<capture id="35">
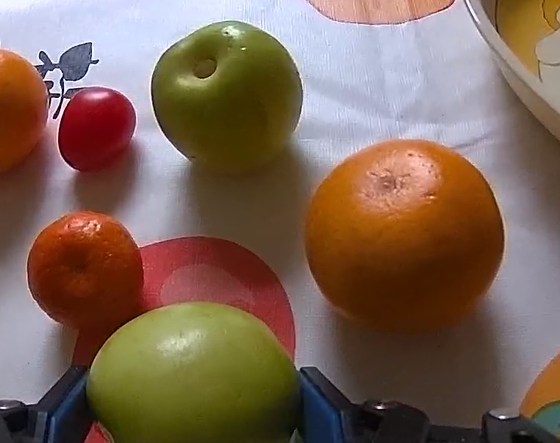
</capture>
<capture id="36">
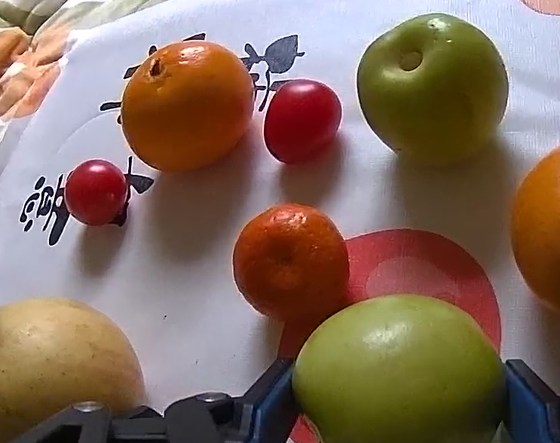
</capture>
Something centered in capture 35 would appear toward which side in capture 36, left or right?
Right
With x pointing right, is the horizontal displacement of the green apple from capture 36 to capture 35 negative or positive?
Negative
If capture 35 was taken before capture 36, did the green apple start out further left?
Yes
